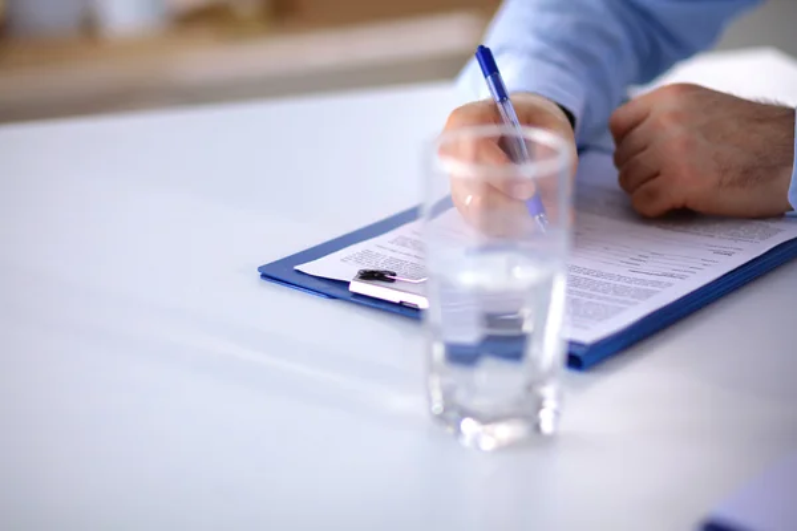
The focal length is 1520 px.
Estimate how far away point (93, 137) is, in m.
1.299
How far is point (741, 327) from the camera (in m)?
0.917
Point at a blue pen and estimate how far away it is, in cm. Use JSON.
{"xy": [509, 121], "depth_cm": 99.9}
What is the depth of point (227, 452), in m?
0.810
